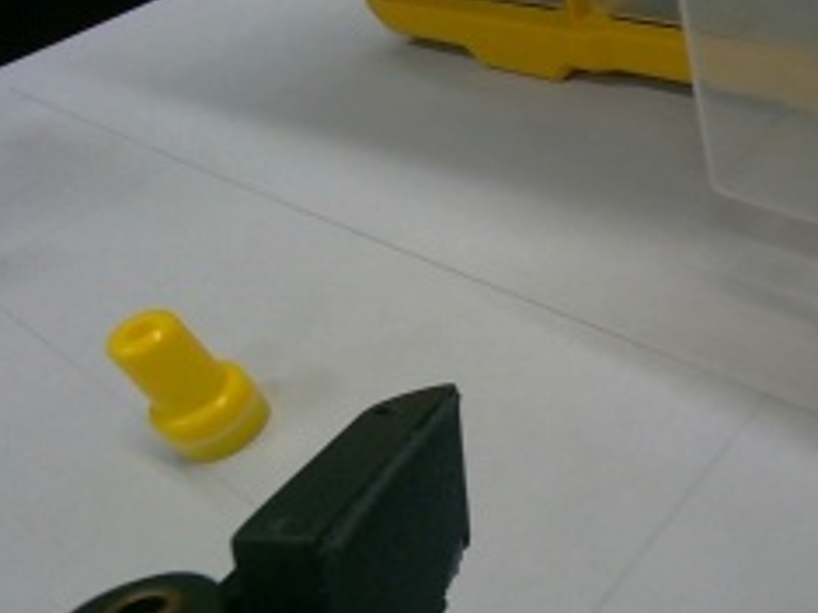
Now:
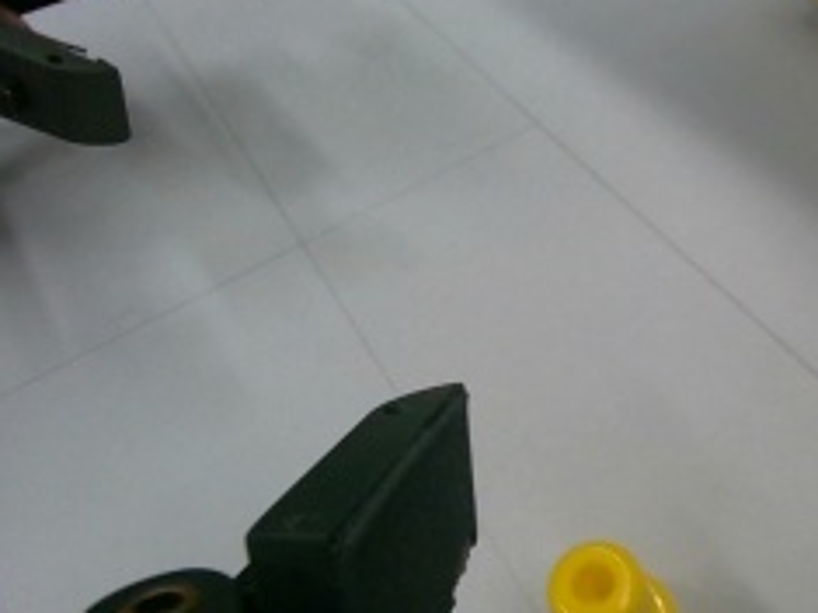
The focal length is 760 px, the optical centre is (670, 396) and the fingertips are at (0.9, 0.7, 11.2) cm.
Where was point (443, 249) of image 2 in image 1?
[94, 252]
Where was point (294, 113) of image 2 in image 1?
out of view
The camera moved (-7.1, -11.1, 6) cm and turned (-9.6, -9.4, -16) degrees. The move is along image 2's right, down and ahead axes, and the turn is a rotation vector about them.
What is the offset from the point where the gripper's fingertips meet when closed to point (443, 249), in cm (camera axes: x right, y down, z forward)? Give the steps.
Match in image 1: (94, 252)
Lens distortion: small
With the camera's turn undone = (94, 252) rotated by (9.6, 9.4, 16) degrees = (315, 3)
Disparity in y = 3 - 249 = -246 px
Pixels from centre = 3 - 396 = -393 px
Depth = (focal length * move down - pixels from centre * move ahead) / disparity = (760 * (-11.1) - (-393) * 6) / (-246) = (-8436 - (-2358)) / (-246) = -6078 / (-246) = 24.7 cm
Right of the camera = (x - centre x) * depth / focal length = (443 - 670) * 24.7 / 760 = -7.4 cm
Down from the camera = (y - centre y) * depth / focal length = (249 - 396) * 24.7 / 760 = -4.8 cm
Offset = (right, down, depth) - fingertips = (-7.4, -4.8, 24.7) - (0.9, 0.7, 11.2) = (-8.3, -5.5, 13.5) cm
If I closed now, would that point be between the fingertips? no
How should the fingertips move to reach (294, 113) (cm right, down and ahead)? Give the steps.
Match in image 1: out of view, so can't triangulate
Estimated depth ≈ 29.4 cm
Right of the camera ≈ -14.7 cm
Down from the camera ≈ -11.1 cm
Offset = (right, down, depth) - fingertips = (-14.7, -11.1, 29.4) - (0.9, 0.7, 11.2) = (-15.6, -11.8, 18.2) cm
If I closed now, would that point be between the fingertips? no
